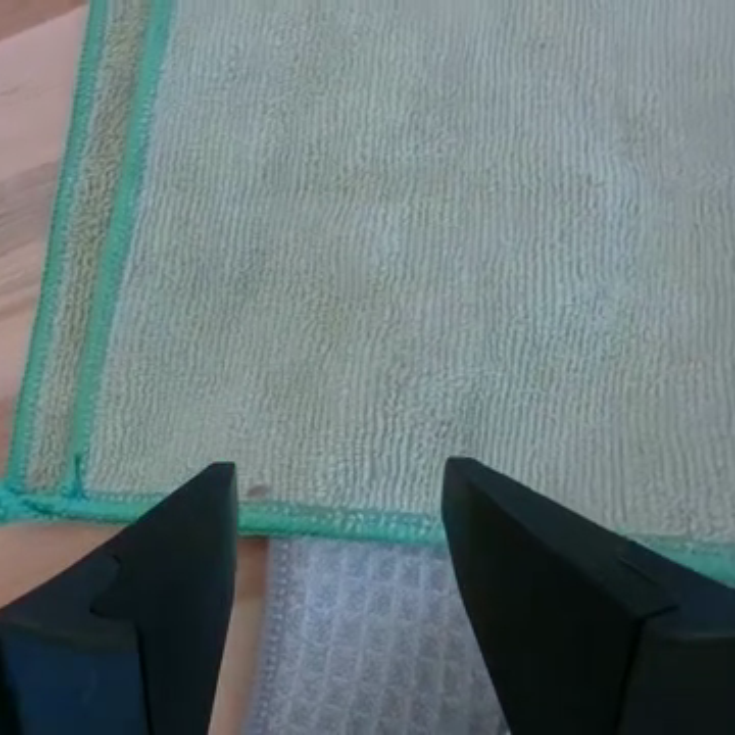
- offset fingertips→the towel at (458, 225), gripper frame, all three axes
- 3.8cm to the right, then 3.2cm up, then 8.3cm forward
